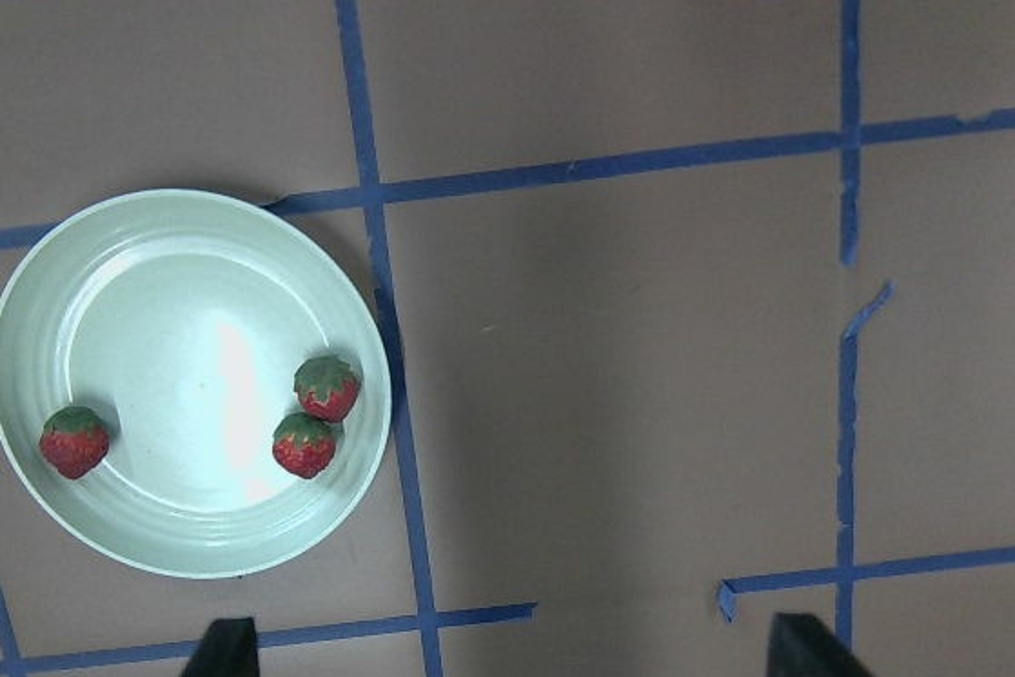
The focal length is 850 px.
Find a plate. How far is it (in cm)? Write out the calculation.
Position in the image: (167, 311)
Edges: (42, 239), (332, 529)
Apparent size = √((332 − 42)² + (529 − 239)²) = 410 px
Physical size ≈ 19.8 cm
Distance from the camera = focal length × physical size / apparent size = 850 × 19.8 / 410 = 41.0 cm
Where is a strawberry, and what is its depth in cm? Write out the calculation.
Position in the image: (75, 438)
Edges: (51, 416), (97, 463)
Apparent size = √((97 − 51)² + (463 − 416)²) = 66 px
Physical size ≈ 3.2 cm
Distance from the camera = focal length × physical size / apparent size = 850 × 3.2 / 66 = 41.2 cm
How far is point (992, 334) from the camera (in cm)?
44.8
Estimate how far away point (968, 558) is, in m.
0.483
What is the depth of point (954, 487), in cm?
47.1
